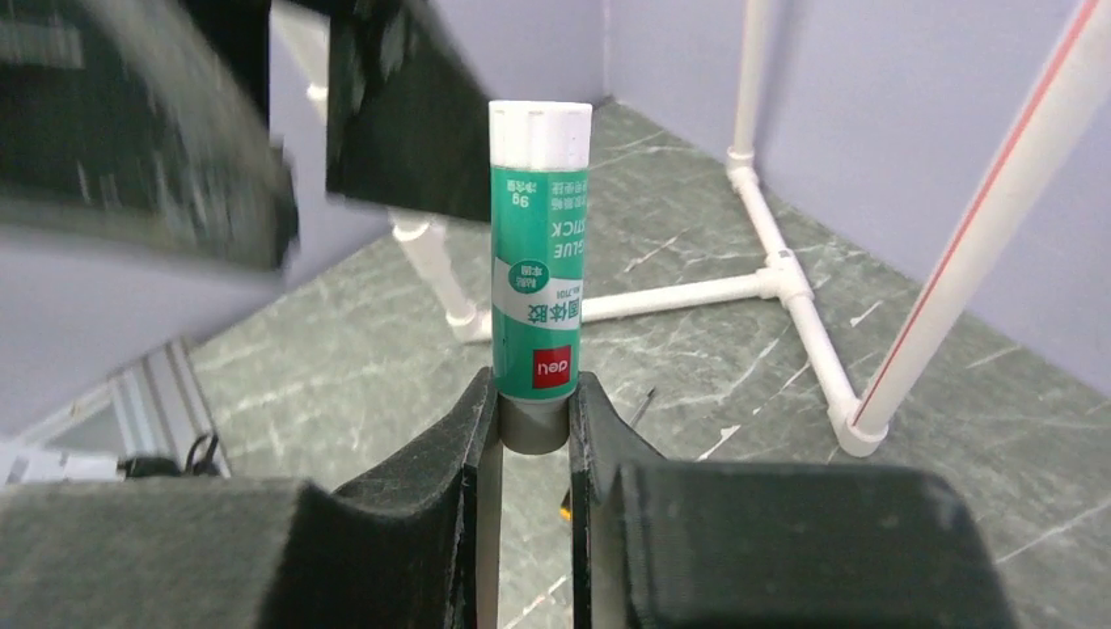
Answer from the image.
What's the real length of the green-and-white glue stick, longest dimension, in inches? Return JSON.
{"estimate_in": 2.9}
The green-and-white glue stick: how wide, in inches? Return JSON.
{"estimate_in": 0.7}
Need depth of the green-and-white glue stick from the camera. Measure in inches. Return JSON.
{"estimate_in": 4.3}
